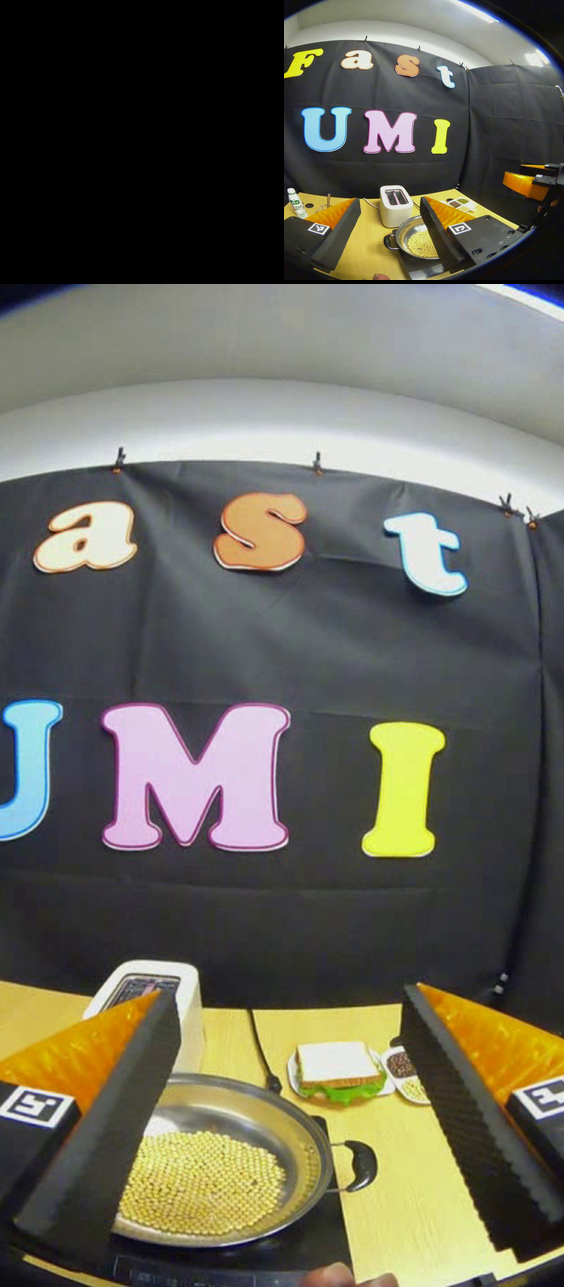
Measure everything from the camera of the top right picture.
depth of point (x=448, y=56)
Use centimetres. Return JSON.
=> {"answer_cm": 105.3}
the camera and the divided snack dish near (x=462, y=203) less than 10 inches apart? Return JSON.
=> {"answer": false}
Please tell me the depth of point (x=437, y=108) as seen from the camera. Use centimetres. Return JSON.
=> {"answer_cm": 95.6}
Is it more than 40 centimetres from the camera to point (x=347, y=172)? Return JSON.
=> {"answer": true}
